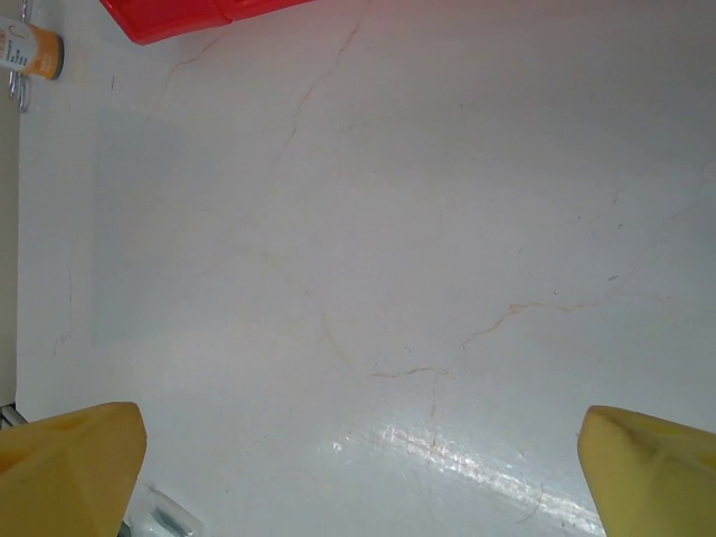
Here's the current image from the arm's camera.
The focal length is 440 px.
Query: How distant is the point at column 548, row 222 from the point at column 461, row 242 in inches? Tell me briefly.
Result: Best guess: 1.5 in.
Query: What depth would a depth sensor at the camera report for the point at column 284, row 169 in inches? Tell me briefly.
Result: It's roughly 10.5 in from the lens.
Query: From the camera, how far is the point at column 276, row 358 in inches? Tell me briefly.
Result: It's about 10.8 in away.
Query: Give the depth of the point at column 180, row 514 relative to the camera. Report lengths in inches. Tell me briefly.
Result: Somewhere near 13.8 in.
